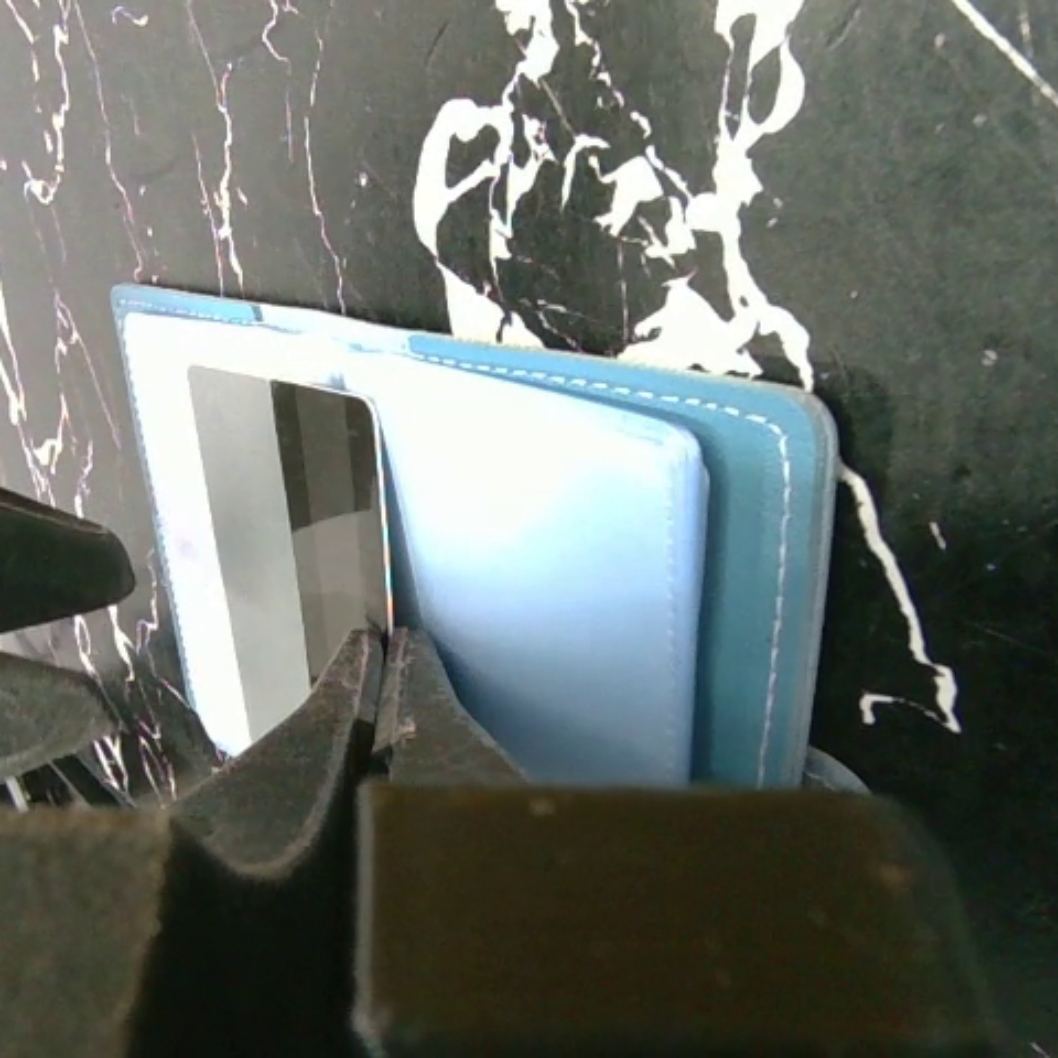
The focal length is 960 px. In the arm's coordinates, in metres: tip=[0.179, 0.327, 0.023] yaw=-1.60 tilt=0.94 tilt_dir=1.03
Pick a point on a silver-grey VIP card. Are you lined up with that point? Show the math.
Silver-grey VIP card: at (287, 435)
Spot straight below the gripper: (436, 628)
Gap right in the picture ≈ -0.027 m
Gap up in the picture ≈ 0.028 m
Picture right, in the arm's axes = (cos(yaw), sin(yaw)) = (cos(-1.60), sin(-1.60)) = (-0.029, -1.000)
Picture up, in the arm's axes = (-sin(yaw), cos(yaw)) = (1.000, -0.029)
Move = gap right * picture right + gap up * picture up = -0.027 * (-0.029, -1.000) + 0.028 * (1.000, -0.029) = (0.029, 0.026) m
New position = tip + move = (0.179, 0.327) + (0.029, 0.026) = (0.208, 0.353) m
Length of the move = sqrt(0.029^2 + 0.026^2) = 0.039 m
Lined up (within 0.02 m)? 0.039 >= 0.02, so no
